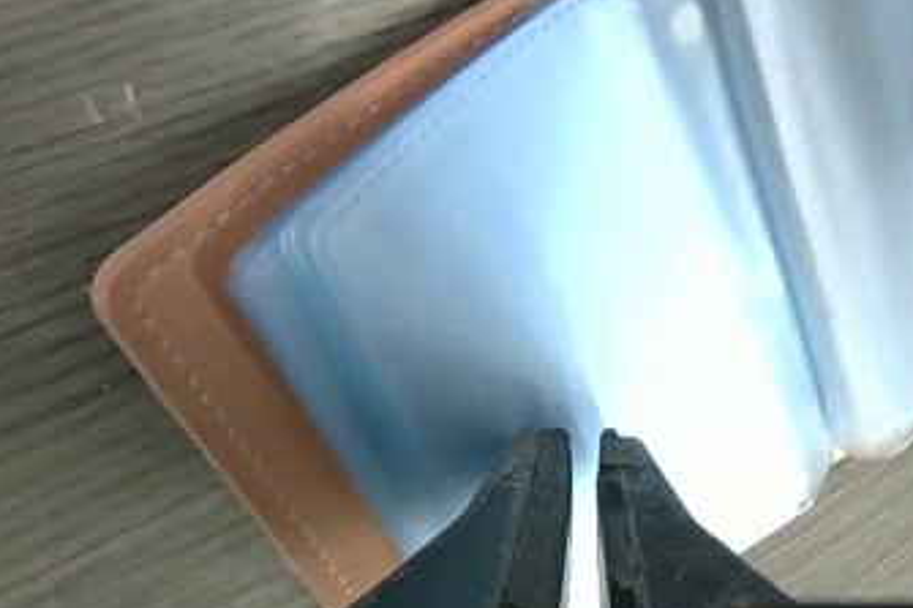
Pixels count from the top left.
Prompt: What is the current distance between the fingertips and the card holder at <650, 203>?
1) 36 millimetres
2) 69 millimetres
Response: 1

